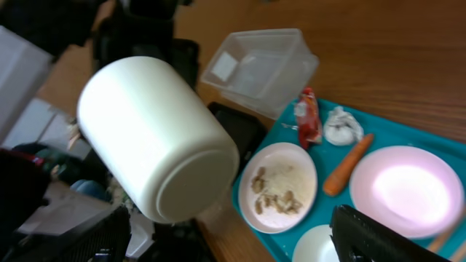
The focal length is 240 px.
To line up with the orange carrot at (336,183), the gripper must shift right.
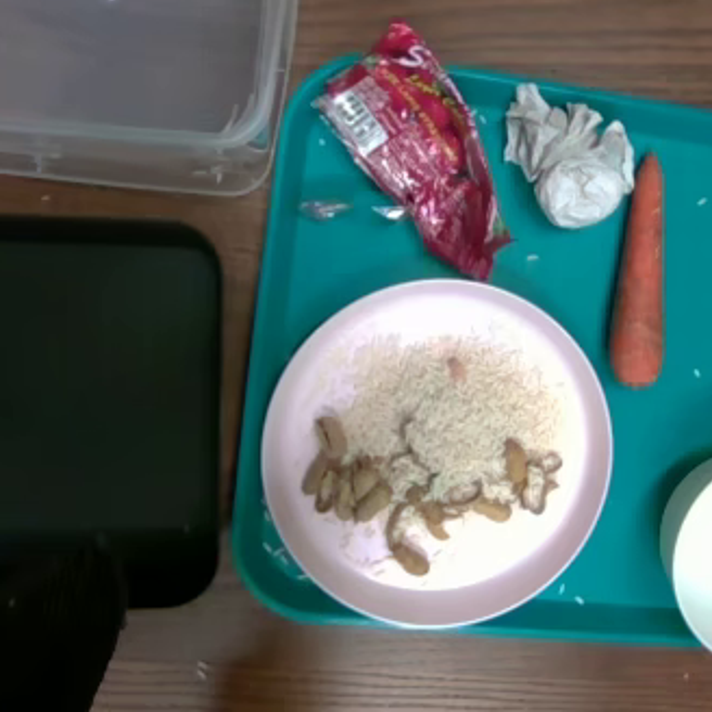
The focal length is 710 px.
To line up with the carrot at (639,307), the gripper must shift right.
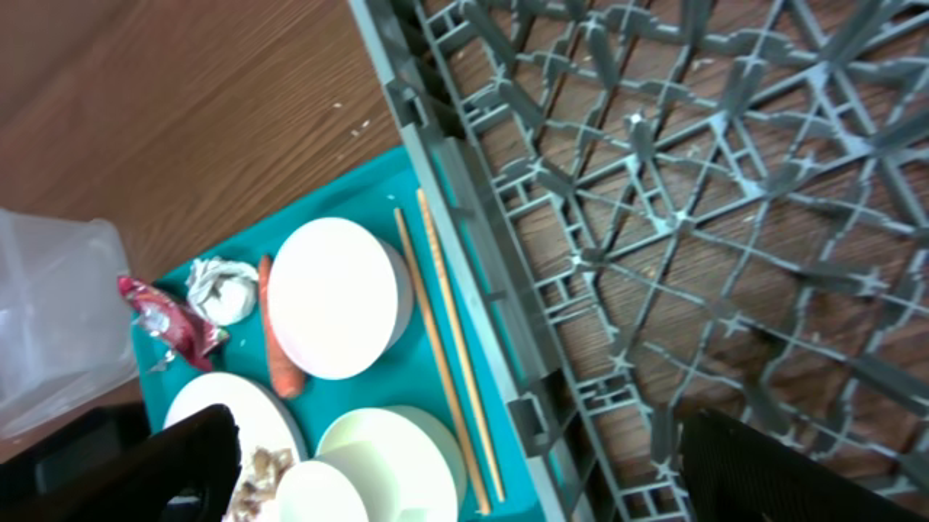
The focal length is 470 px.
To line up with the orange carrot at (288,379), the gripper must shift left.
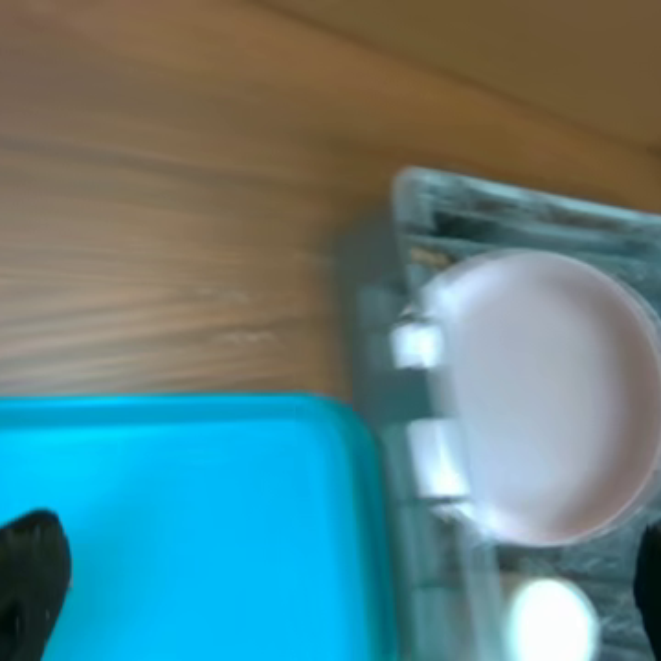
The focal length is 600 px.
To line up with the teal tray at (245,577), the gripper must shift left.
